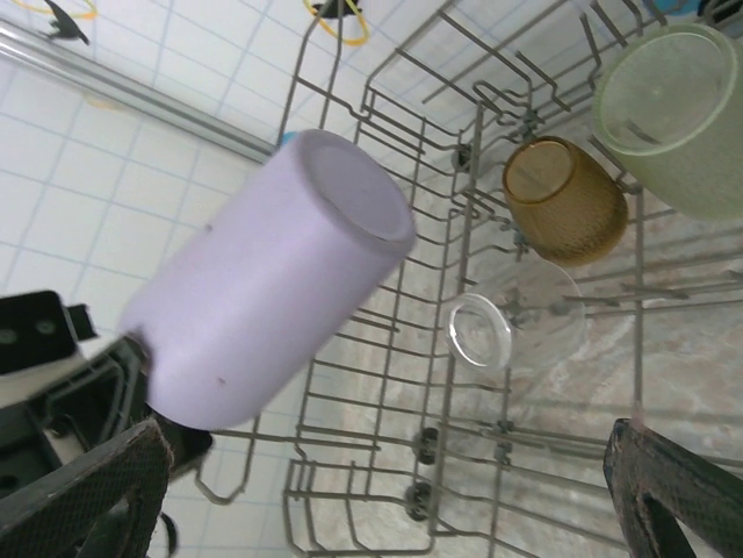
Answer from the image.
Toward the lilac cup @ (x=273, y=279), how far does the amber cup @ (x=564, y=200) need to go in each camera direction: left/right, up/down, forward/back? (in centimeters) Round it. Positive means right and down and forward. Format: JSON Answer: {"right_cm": -15, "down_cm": 5, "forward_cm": -12}
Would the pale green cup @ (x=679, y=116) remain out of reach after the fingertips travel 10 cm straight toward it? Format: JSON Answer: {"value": true}
